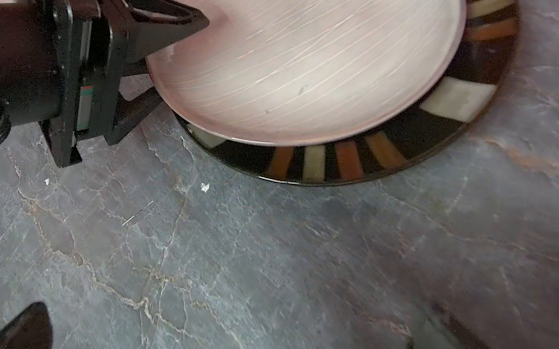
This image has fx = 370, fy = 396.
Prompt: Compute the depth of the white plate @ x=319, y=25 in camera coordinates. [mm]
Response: It's roughly 252 mm from the lens.

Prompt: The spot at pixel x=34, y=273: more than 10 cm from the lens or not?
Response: yes

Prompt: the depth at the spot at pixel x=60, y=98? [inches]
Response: Approximately 6.2 in.

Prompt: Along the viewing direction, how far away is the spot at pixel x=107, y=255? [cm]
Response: Approximately 23.2 cm.

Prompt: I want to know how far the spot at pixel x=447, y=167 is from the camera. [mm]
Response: Approximately 215 mm.

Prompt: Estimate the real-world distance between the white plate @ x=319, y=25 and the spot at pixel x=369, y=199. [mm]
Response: It comes to 116 mm.

